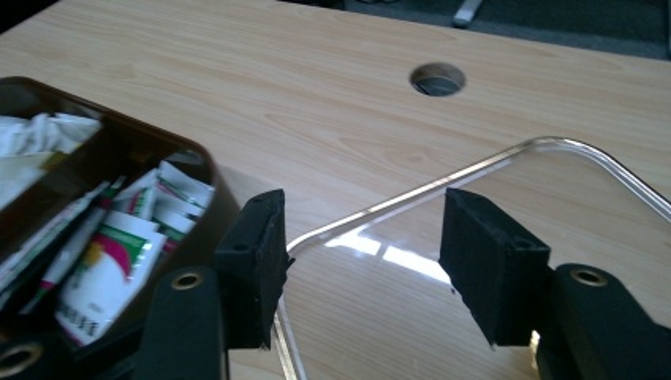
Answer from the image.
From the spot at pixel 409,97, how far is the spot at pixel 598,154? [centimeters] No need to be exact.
15 cm
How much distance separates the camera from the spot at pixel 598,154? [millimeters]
245 mm
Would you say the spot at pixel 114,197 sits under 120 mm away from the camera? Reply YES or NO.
NO
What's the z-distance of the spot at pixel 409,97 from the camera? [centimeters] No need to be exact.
30 cm
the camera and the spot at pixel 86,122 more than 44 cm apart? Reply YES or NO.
NO
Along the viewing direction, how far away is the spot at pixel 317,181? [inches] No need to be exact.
10 in
